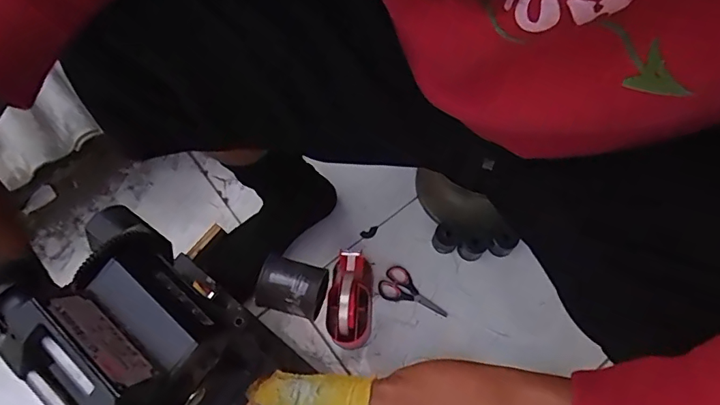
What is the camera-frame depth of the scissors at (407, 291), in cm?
82.6
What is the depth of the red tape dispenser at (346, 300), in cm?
77.4
